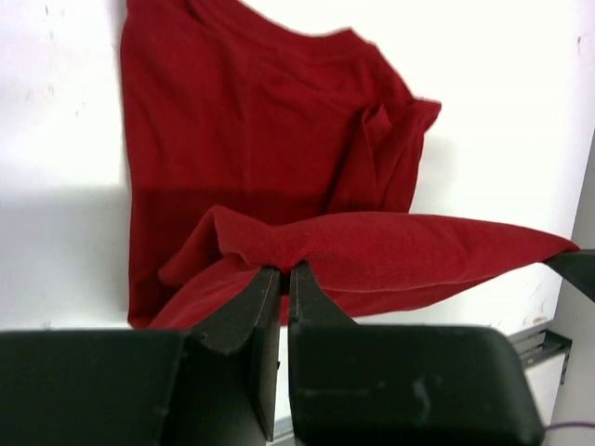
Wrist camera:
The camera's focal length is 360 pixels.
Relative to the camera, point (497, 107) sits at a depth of 43.9 cm.
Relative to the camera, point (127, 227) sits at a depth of 25.6 cm.
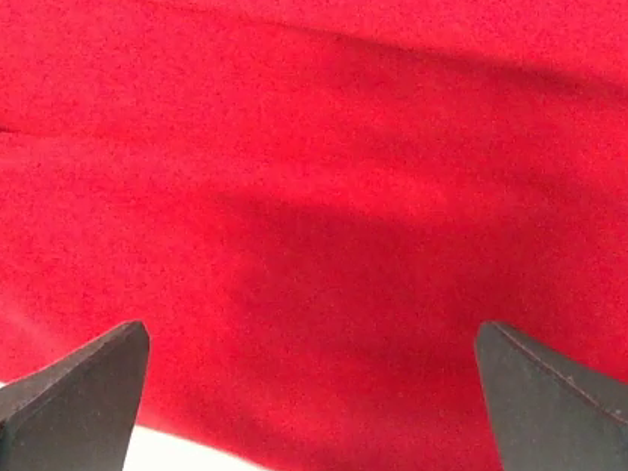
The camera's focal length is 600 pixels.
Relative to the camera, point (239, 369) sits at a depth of 22.2 cm.
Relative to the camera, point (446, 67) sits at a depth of 18.3 cm.
